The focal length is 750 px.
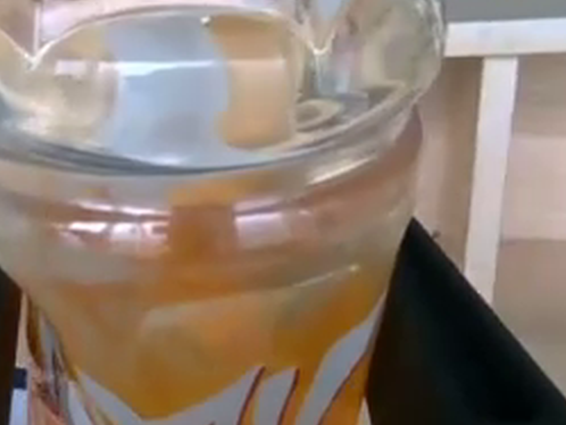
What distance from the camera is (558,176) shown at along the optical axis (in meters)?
0.568

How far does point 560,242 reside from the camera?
587mm

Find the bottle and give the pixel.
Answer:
(187,210)

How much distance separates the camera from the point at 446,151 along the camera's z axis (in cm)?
51.0

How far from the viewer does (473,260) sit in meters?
0.510

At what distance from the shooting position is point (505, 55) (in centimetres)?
46.0
